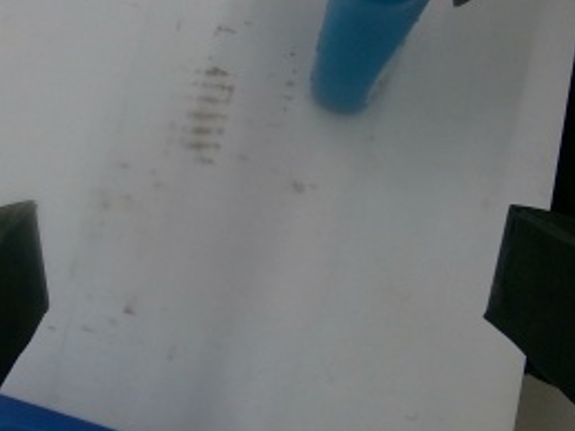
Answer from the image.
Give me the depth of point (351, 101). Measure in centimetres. ~32.1 centimeters
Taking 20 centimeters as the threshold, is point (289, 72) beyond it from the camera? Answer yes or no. yes
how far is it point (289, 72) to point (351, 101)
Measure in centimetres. ~5.5 centimeters
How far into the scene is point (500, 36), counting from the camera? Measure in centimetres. ~35.5 centimeters
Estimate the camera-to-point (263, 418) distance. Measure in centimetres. ~31.8 centimeters
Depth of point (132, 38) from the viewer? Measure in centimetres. ~34.8 centimeters
